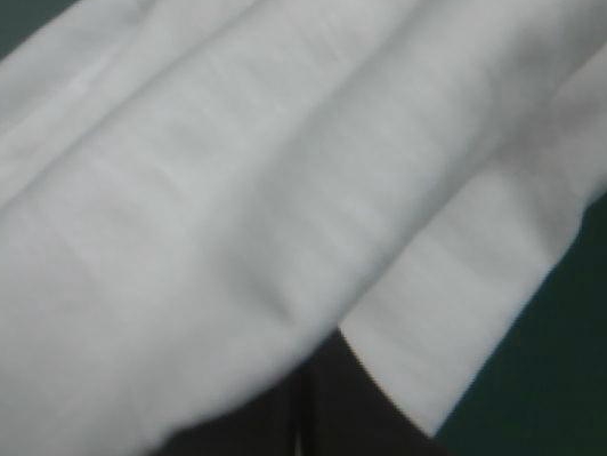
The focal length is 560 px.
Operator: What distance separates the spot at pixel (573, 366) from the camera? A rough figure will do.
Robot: Around 15 centimeters.
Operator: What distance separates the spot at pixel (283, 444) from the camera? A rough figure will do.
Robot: Around 7 centimeters.
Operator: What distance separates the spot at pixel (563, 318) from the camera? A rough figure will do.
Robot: Around 14 centimeters.
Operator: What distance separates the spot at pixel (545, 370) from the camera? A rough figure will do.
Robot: Around 14 centimeters.
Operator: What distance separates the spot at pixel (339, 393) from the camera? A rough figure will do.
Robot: Around 8 centimeters.
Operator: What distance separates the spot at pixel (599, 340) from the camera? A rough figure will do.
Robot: Around 15 centimeters.
